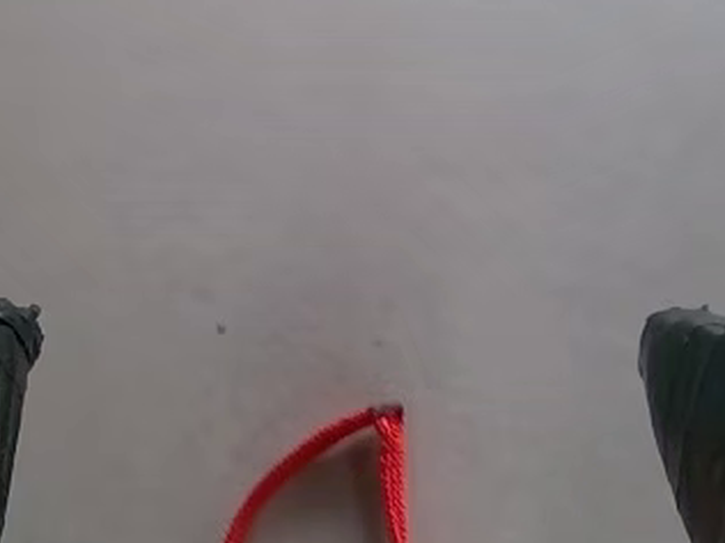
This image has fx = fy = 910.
Q1. Give me the range from the camera to the surface at column 352, row 505. Measure in centimeters.
A1. 15.1

Q2. how far is the surface at column 184, row 202 from the surface at column 457, row 376 in real life
Measure in centimeters.
A2. 6.2

Q3. Taking depth into account, what's the distance between the surface at column 512, row 3 and the surface at column 517, row 122, in centimeters?
A3. 2.9

Q4. What's the z-distance of the surface at column 299, row 530 from the camera, in centimeters?
A4. 14.9

Q5. What's the depth to the surface at column 517, row 122, in centimeters?
A5. 18.2

Q6. For this image, determine the depth of the surface at column 457, row 376. Measure in centimeters.
A6. 16.0

